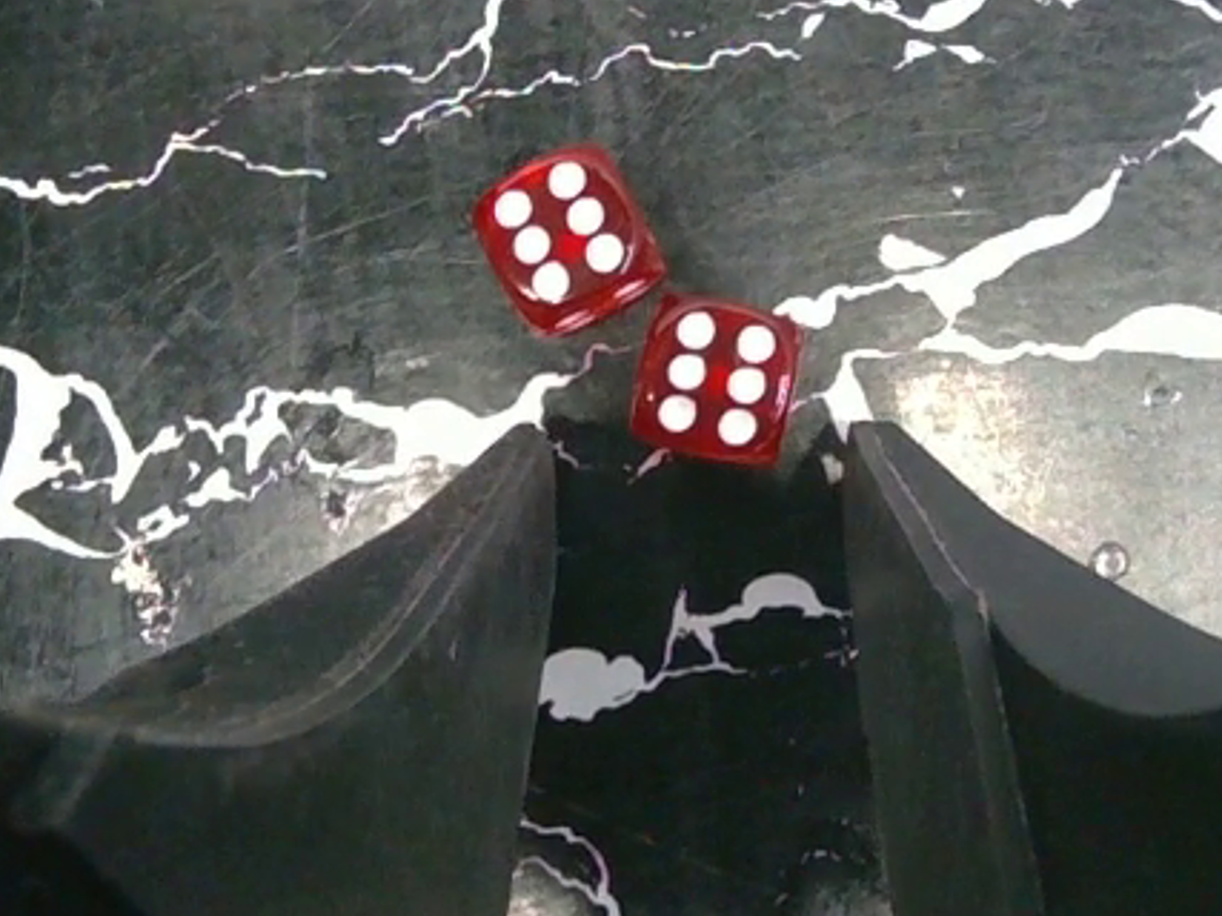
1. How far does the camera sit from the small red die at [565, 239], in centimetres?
14.0 cm.
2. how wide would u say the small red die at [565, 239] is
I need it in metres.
0.017 m.
